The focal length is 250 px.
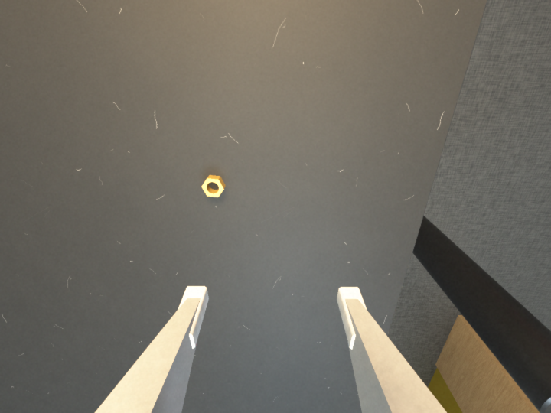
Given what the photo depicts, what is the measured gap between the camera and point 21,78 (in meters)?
0.18

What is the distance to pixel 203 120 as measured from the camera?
7.72 inches

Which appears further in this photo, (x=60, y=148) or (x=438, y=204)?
(x=438, y=204)

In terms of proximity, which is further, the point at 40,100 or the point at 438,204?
the point at 438,204

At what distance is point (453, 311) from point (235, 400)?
67.56 inches

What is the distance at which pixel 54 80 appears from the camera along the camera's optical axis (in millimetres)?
184

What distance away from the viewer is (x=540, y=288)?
4.895 feet

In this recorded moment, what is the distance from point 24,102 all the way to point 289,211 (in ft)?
0.72

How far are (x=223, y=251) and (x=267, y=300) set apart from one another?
79 mm

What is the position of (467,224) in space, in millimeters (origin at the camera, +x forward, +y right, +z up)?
(1298, 983, -92)

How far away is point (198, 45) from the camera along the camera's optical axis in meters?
0.17

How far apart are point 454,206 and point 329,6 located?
1383 millimetres

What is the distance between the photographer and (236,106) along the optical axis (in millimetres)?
192

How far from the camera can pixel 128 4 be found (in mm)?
164

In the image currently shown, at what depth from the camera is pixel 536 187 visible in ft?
3.96

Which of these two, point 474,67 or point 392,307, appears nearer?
point 392,307

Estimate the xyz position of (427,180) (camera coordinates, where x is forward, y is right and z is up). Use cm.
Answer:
(21.8, 13.0, 2.3)
